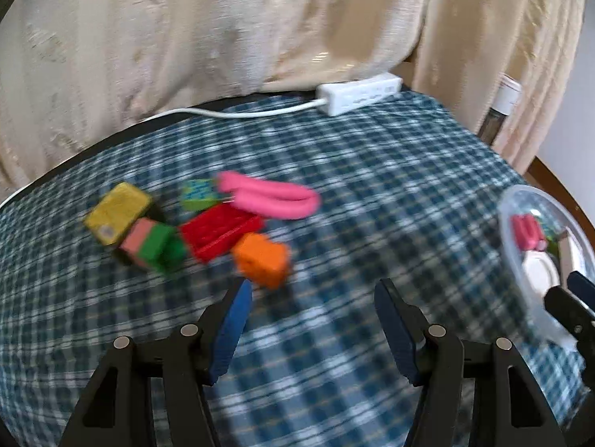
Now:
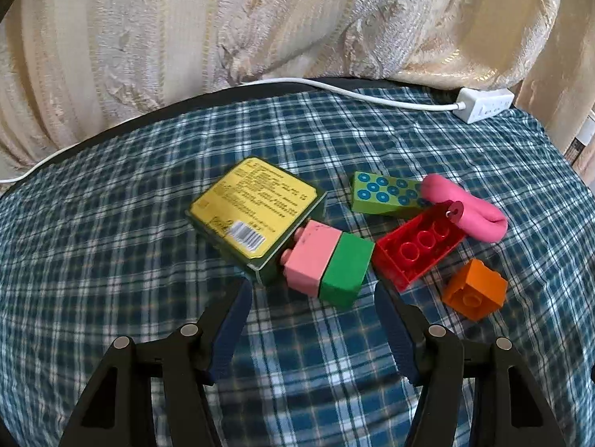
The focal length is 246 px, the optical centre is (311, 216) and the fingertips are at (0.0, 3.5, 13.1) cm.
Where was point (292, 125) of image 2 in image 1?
[167, 151]
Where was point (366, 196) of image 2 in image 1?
[191, 197]
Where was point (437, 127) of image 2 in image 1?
[291, 127]
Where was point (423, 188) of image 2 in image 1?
[217, 183]
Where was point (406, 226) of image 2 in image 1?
[206, 213]
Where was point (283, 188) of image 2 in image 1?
[132, 200]
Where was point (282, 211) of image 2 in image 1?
[127, 215]
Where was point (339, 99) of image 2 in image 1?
[211, 120]
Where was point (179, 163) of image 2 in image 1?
[92, 192]
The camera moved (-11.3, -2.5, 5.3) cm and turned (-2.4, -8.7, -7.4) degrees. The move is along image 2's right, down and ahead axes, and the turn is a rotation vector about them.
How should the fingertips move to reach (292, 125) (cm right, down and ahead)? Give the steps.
In image 1: (167, 151)
Lens distortion: too large to triangulate
Depth ≈ 24.1 cm
Right of the camera ≈ -2.0 cm
Down from the camera ≈ -9.4 cm
From the fingertips = (right, down, depth) − fingertips = (-2.0, -9.4, 24.1) − (0.0, 3.5, 13.1) = (-2.0, -12.9, 11.0) cm
Would closing now pinch that exact spot? no
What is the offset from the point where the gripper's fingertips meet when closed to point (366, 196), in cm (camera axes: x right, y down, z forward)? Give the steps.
In image 1: (191, 197)
Lens distortion: too large to triangulate
Depth ≈ 16.7 cm
Right of the camera = (x − centre x) × depth / focal length = (366 − 311) × 16.7 / 246 = 3.7 cm
Down from the camera = (y − centre y) × depth / focal length = (196 − 216) × 16.7 / 246 = -1.4 cm
From the fingertips = (right, down, depth) − fingertips = (3.7, -1.4, 16.7) − (0.0, 3.5, 13.1) = (3.7, -4.9, 3.6) cm
Would closing now pinch that exact spot? no
